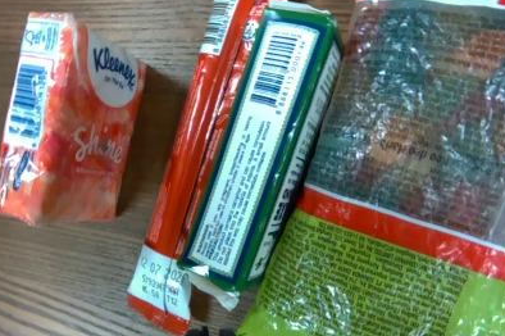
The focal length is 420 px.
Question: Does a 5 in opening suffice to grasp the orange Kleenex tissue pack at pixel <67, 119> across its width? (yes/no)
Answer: Yes.

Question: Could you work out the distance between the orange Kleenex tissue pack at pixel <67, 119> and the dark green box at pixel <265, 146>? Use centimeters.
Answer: ~6.9 cm.

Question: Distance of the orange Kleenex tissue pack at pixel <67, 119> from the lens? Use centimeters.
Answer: ~14.3 cm.

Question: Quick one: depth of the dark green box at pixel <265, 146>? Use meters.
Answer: ~0.132 m.

